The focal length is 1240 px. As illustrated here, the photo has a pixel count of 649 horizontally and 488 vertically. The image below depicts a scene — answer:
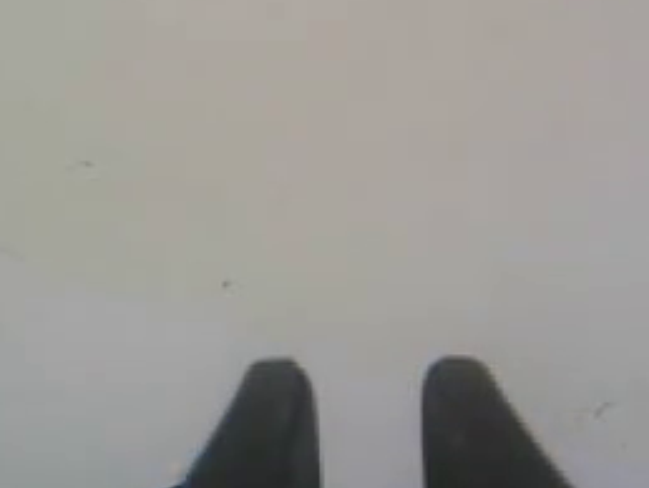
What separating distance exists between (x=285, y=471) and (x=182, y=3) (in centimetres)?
40.3

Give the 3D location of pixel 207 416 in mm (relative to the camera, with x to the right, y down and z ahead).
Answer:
(-35, 52, 384)

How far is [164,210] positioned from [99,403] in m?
0.072

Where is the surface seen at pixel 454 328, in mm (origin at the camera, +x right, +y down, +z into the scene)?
(40, 26, 383)

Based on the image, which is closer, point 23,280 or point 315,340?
point 315,340

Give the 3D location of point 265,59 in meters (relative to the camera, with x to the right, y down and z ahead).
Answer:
(-0.022, -0.069, 0.457)

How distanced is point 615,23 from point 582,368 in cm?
13.5

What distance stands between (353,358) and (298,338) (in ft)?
0.064

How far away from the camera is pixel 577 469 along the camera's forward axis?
353mm

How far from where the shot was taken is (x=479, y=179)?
1.346ft

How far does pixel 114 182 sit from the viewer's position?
44.0 cm

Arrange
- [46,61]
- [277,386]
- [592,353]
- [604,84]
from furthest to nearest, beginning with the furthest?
[46,61], [604,84], [592,353], [277,386]

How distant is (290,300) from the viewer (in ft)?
1.312

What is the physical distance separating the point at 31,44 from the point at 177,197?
0.105 m

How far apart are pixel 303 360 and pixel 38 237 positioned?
0.359 feet

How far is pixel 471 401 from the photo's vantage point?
10.8 cm

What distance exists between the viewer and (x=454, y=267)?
39.5 centimetres

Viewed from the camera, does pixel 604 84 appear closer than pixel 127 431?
No

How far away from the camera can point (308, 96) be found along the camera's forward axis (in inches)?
17.48

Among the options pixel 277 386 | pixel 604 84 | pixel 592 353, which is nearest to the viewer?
pixel 277 386

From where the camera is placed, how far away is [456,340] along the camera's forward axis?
381 millimetres

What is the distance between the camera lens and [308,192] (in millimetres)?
421

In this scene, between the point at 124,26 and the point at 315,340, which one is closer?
the point at 315,340
